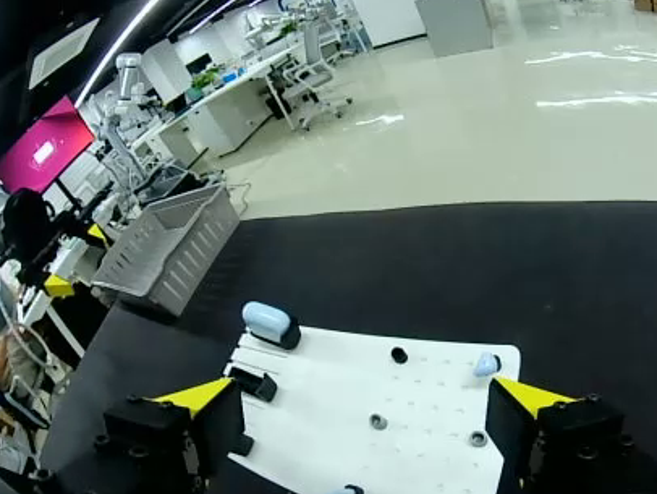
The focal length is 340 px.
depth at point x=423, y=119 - 234 cm.
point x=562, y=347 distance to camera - 21 cm.
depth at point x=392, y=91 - 305 cm.
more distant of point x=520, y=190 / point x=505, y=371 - Point x=520, y=190.
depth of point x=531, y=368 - 22 cm.
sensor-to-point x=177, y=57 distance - 506 cm.
